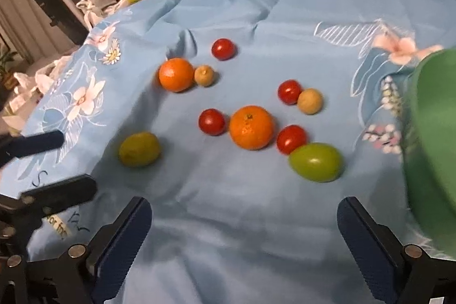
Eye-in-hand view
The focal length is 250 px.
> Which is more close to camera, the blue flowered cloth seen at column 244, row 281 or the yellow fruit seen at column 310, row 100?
That would be the blue flowered cloth.
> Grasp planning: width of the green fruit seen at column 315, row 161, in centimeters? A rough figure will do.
Around 3 cm across.
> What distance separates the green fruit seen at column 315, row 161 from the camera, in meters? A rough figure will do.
0.19 m from the camera.
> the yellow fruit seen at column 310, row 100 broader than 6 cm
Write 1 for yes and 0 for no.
0
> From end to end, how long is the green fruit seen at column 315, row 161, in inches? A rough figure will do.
Maybe 2 in.
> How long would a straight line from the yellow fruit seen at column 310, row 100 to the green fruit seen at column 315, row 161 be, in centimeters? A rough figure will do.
That's roughly 8 cm.
